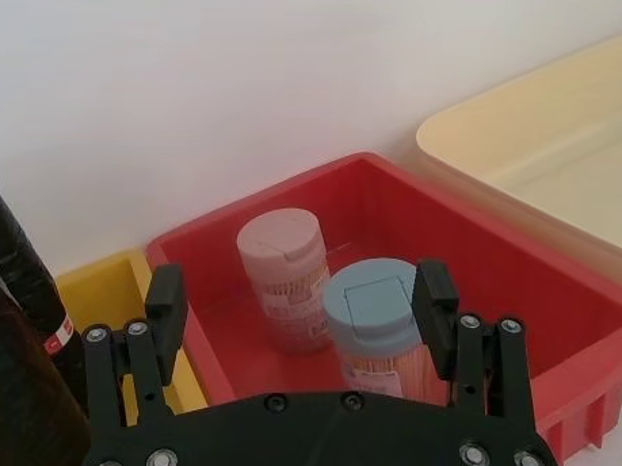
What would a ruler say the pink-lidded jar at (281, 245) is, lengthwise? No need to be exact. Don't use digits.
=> Nine centimetres.
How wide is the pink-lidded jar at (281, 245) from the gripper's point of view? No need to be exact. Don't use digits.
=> Five centimetres.
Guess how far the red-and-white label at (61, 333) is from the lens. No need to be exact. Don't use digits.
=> Thirty centimetres.
